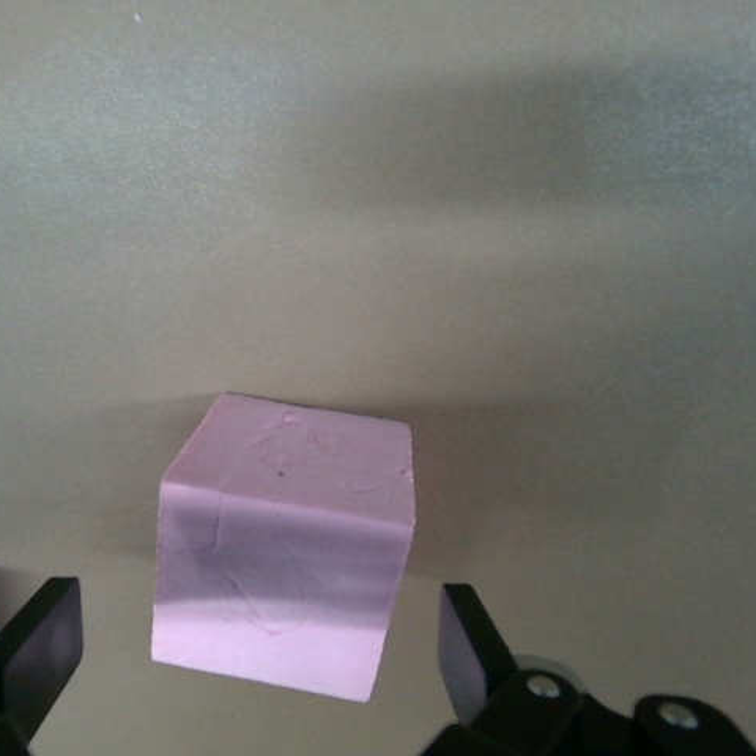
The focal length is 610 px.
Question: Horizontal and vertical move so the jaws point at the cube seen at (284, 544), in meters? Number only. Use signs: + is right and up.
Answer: (+0.007, +0.023)

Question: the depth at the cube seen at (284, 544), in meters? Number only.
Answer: 0.153

